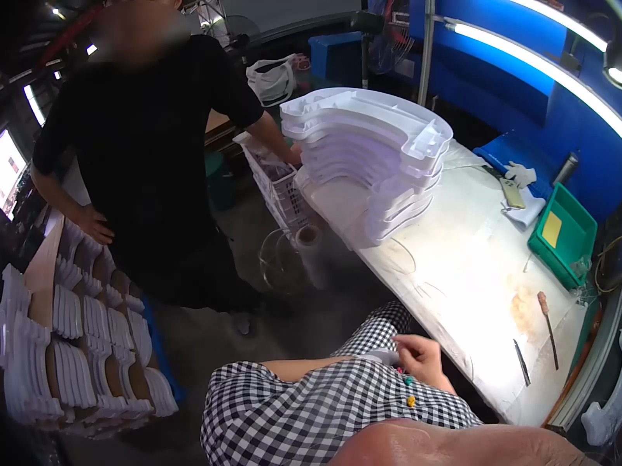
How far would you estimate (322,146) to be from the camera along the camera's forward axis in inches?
26.39

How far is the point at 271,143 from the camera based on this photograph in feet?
2.27

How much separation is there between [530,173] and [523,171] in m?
0.05

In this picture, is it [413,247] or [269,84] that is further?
[269,84]

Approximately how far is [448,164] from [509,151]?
42.4 centimetres

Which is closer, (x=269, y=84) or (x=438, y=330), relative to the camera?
(x=438, y=330)

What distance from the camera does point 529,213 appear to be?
1.876 ft

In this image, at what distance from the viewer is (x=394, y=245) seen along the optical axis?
63.3cm

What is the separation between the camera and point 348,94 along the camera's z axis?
1.979ft

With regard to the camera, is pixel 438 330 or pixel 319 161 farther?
pixel 319 161

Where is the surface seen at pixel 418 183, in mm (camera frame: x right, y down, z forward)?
(207, -97, 423)

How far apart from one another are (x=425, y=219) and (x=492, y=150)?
0.59m

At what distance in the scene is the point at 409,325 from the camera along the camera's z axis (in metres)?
0.62

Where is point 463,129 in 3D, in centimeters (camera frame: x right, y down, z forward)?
(110.0, -77.4, 137.1)

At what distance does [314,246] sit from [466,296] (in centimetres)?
64.9

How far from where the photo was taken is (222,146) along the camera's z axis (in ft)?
5.67

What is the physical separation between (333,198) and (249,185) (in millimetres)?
1082

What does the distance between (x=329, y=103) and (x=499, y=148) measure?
85.1 centimetres

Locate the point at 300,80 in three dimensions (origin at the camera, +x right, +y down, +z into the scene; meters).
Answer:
(-0.076, -0.871, 1.166)

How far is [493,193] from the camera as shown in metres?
0.67

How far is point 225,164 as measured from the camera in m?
1.76
